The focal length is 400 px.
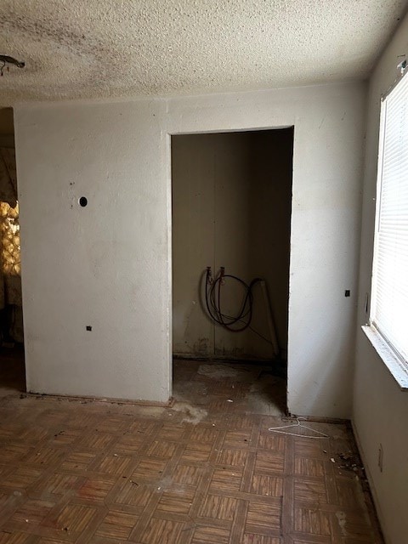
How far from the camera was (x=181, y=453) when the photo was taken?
2645mm

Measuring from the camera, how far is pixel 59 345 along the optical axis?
350 cm

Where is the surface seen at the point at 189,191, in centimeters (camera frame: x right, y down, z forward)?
(-15, -88, 435)

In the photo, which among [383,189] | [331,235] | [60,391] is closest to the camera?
[383,189]

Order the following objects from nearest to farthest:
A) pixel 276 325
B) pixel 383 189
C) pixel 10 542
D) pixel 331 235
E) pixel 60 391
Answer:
pixel 10 542
pixel 383 189
pixel 331 235
pixel 60 391
pixel 276 325

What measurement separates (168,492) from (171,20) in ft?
8.08

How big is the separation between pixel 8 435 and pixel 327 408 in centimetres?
238

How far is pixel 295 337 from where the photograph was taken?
10.1ft

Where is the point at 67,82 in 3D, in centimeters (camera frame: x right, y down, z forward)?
(-95, -132, 277)

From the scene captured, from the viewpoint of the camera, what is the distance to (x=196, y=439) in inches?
111

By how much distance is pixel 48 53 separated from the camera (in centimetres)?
227

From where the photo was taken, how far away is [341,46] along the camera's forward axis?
86.4 inches

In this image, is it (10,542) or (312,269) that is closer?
(10,542)

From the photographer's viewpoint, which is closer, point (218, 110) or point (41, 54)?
point (41, 54)

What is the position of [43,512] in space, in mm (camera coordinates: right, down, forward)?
(-846, 1272, 2102)

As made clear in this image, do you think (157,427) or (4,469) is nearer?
(4,469)

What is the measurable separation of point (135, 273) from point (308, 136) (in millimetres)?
1715

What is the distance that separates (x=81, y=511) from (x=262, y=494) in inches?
38.8

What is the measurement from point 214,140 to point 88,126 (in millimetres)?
1450

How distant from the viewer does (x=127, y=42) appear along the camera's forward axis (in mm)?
2131

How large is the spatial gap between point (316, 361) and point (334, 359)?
13 cm

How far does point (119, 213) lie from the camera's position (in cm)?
328

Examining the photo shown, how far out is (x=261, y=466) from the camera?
2506 millimetres
